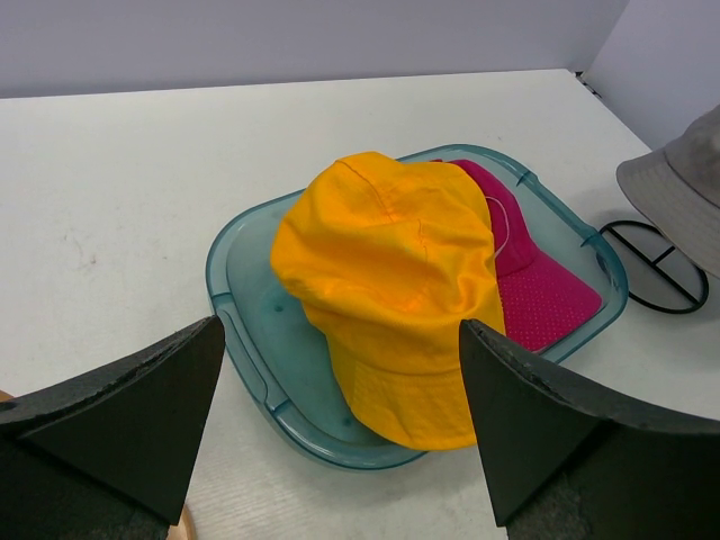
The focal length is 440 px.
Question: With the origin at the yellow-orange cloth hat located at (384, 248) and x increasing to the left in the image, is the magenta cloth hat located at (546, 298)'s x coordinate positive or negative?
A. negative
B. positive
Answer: A

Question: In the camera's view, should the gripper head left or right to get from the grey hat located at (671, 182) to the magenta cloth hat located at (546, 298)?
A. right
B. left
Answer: B

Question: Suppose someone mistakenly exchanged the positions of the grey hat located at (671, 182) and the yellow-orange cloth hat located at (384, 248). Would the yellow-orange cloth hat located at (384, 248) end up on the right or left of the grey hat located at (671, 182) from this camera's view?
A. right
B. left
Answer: A

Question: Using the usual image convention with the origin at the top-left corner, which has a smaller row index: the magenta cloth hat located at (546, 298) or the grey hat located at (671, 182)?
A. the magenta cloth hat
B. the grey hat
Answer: B

